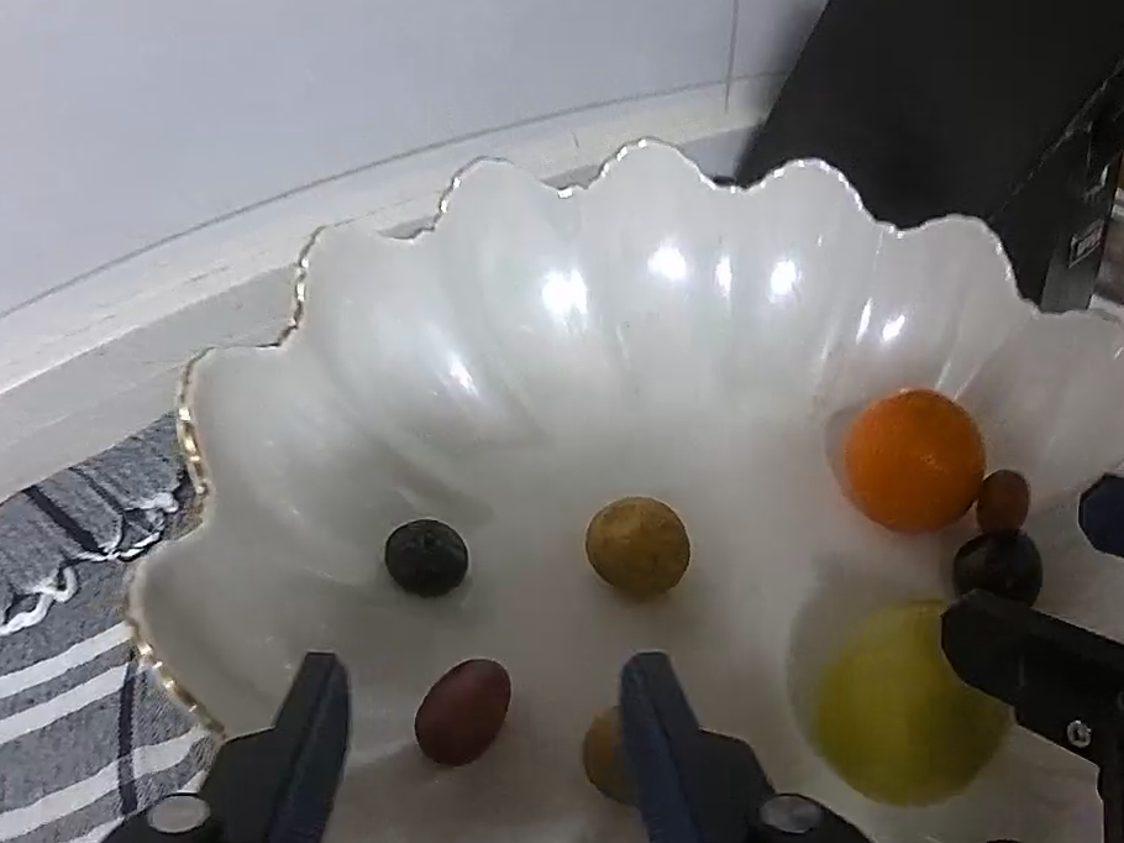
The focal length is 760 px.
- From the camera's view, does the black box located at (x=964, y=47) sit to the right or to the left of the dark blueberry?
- Right.
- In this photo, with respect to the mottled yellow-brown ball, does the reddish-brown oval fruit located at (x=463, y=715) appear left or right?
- Left.
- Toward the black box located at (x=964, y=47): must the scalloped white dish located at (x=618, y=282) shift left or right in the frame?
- Right.
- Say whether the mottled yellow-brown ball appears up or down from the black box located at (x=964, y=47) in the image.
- Down.
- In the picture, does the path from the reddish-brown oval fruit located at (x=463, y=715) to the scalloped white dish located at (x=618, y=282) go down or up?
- Up.
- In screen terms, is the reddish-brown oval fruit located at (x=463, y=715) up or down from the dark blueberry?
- Down.
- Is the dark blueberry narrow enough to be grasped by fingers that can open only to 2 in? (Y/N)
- Y.
